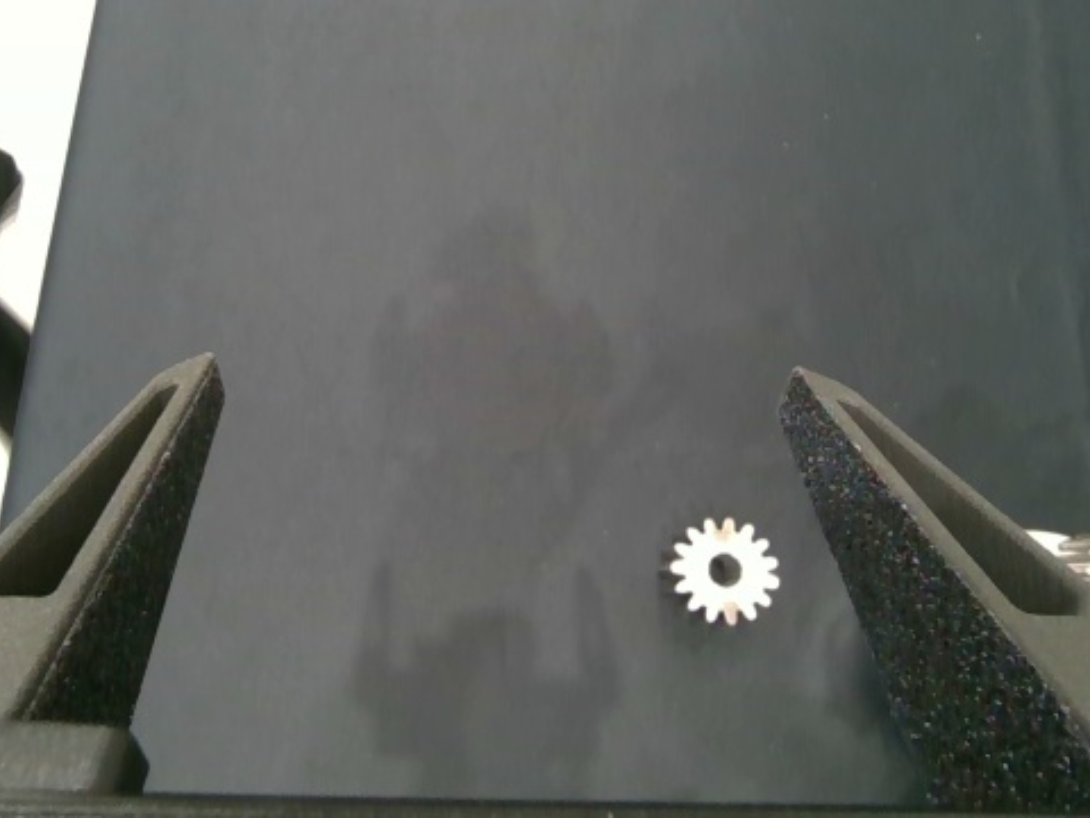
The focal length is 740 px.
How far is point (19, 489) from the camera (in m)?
0.421
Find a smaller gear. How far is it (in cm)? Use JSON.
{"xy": [725, 576], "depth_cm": 38.6}
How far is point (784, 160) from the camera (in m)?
0.446
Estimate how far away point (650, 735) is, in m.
0.368
